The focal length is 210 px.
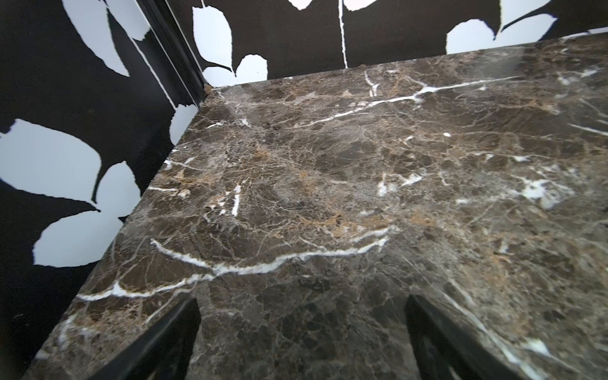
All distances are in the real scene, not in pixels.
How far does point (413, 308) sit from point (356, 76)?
0.33m

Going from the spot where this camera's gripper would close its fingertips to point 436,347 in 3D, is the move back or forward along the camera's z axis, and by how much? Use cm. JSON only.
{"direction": "back", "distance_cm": 2.0}

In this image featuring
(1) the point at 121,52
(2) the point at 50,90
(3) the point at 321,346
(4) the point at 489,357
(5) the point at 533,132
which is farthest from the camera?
(1) the point at 121,52

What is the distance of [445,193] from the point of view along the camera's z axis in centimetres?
18.7

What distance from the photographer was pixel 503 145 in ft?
0.67

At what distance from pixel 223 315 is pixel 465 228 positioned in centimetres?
19.7

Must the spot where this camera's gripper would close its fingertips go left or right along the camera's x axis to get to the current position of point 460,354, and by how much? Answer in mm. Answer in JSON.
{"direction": "right", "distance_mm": 49}

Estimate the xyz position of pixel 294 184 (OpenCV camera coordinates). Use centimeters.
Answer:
(-0.4, 0.0, 22.6)

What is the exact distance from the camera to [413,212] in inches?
7.18

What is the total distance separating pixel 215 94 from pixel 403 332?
42.1 cm

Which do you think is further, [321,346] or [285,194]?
[285,194]

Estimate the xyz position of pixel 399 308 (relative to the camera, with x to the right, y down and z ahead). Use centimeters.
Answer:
(6.8, 7.8, 14.3)

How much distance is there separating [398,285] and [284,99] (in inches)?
11.17

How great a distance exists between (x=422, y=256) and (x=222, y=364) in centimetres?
15.8

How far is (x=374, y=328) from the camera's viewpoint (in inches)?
5.47

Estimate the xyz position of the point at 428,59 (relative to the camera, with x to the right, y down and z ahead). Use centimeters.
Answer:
(19.6, -17.7, 32.2)

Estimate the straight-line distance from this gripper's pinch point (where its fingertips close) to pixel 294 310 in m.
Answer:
0.07

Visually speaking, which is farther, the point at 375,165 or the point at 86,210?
the point at 86,210

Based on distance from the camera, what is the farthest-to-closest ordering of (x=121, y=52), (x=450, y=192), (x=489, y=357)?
(x=121, y=52) → (x=450, y=192) → (x=489, y=357)

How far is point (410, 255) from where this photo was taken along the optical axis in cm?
16.2

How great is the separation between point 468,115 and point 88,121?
1.493 feet

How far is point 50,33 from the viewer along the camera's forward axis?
0.772ft

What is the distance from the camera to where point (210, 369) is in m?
0.14

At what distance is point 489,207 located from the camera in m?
0.17

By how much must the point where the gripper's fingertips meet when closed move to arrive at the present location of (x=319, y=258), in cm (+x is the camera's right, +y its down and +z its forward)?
(1.7, 0.6, 7.9)

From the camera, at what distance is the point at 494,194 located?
17.8cm

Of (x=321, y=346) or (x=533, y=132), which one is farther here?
(x=533, y=132)
